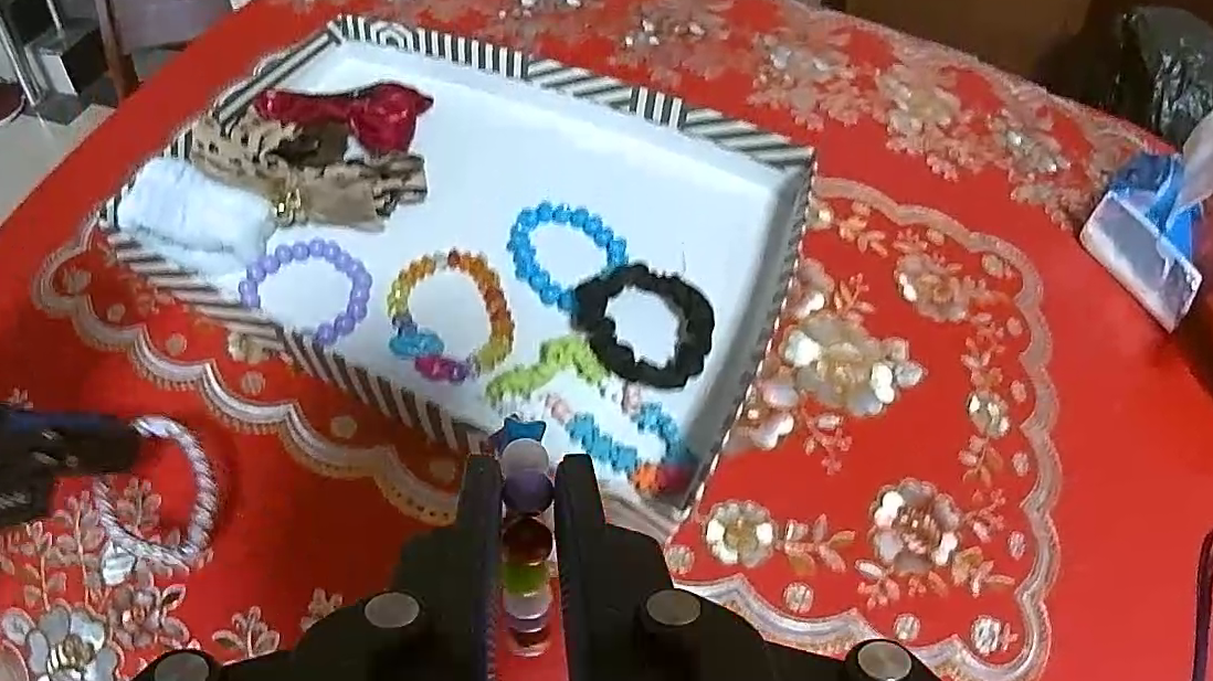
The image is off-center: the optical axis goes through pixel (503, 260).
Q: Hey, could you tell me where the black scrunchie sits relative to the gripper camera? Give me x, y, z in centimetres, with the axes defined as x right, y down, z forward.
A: 3.6, -0.4, 30.3
